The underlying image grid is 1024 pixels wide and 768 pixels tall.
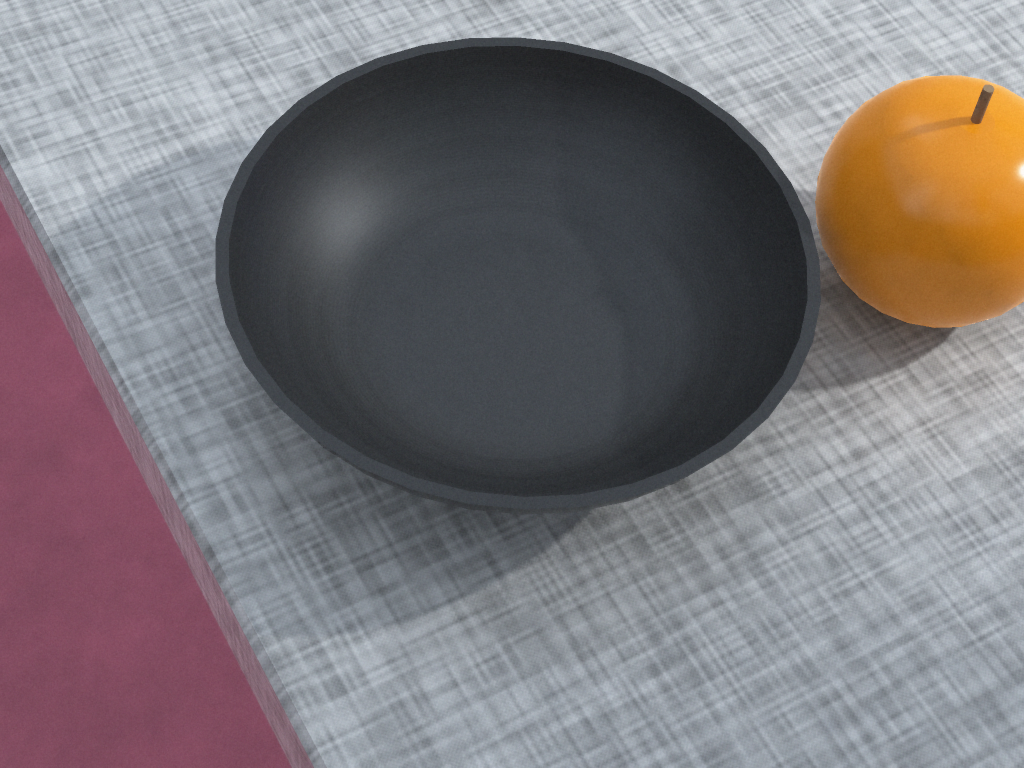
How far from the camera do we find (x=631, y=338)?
0.43 meters

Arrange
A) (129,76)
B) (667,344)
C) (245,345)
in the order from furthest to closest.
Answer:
(129,76) → (667,344) → (245,345)

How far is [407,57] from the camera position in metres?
0.44

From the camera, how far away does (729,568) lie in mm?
399

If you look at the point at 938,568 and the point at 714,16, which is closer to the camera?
the point at 938,568

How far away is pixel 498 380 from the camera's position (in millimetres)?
420

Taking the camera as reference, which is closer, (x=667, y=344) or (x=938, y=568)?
(x=938, y=568)

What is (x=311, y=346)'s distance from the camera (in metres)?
0.41

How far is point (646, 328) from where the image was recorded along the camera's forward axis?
43.2 cm

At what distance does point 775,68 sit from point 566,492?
0.16m

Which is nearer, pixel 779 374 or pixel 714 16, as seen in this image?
pixel 779 374

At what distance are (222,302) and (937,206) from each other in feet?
0.53

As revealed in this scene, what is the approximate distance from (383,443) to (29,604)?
0.83m

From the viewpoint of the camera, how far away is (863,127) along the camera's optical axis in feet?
1.37

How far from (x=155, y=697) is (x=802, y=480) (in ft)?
2.62

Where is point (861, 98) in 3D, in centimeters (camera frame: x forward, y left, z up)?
(48.7, -9.5, 7.8)

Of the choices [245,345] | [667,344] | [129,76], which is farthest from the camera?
[129,76]

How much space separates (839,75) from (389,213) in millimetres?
137

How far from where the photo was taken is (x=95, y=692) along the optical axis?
1.13 metres

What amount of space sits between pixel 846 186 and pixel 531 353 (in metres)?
0.08

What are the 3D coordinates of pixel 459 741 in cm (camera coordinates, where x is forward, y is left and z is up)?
(37.1, 1.1, -7.4)

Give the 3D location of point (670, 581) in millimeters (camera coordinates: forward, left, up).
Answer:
(396, -35, -44)

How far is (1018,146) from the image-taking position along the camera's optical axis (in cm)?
40.5
